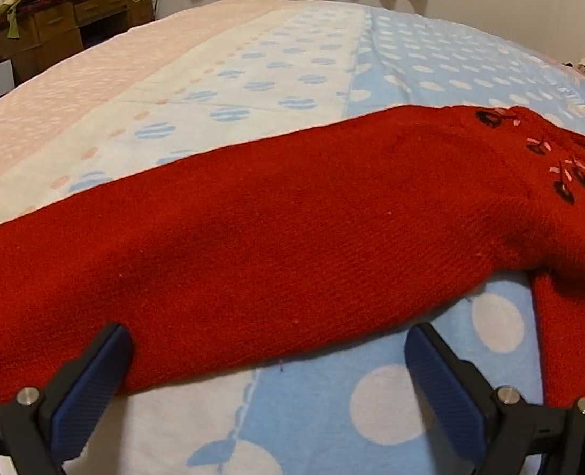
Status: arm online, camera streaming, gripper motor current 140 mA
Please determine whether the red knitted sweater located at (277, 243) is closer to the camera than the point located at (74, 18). yes
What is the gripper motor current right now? The gripper motor current is 140 mA.
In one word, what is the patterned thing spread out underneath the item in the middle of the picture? Bedsheet
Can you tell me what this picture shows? A red knitted piece of fabric with dark motifs at one end lies on a blue and white patterned bedsheet, with two dark gripper fingers reaching in from the bottom.
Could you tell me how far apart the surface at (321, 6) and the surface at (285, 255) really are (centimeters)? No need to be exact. about 86 cm
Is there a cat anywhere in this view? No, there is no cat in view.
